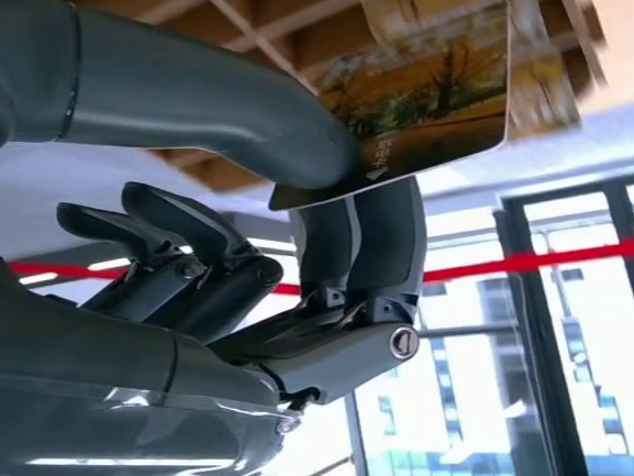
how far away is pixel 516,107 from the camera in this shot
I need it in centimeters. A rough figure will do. 19cm
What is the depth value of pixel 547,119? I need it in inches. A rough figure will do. 7in
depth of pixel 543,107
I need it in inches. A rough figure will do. 7in
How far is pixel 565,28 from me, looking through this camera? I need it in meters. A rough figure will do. 0.16m
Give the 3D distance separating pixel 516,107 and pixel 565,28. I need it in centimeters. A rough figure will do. 3cm
